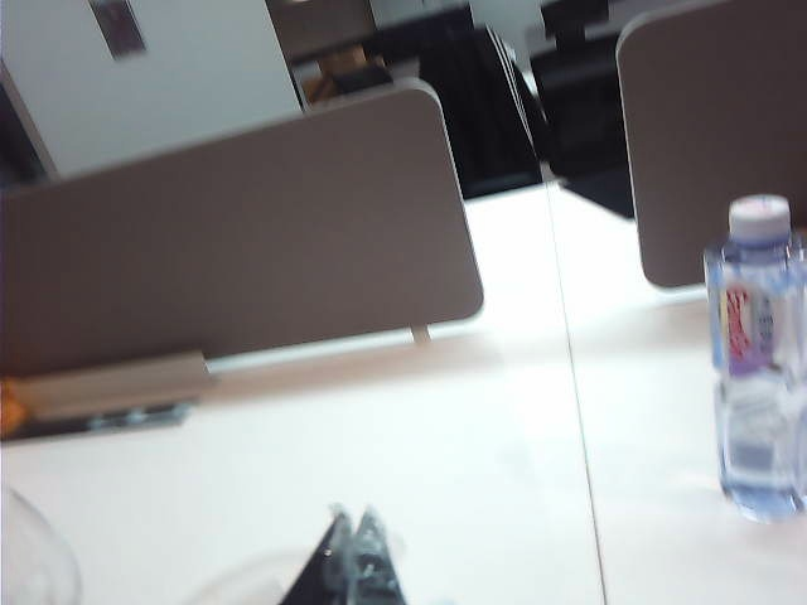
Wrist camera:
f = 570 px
the blue bottle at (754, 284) ahead of fingertips along the gripper's axis:
23.9cm.
the blue bottle left or right of hand:
Right.
